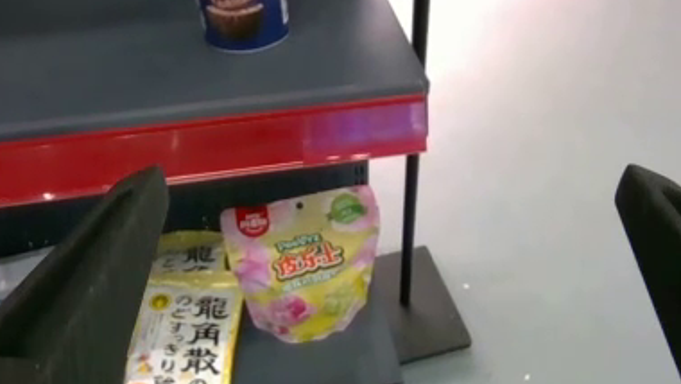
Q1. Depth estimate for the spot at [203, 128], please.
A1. About 390 mm

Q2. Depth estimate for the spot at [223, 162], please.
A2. About 402 mm

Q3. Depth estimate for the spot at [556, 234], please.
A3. About 1613 mm

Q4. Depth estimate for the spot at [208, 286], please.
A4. About 802 mm

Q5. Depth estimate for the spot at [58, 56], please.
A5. About 449 mm

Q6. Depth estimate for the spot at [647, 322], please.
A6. About 1411 mm

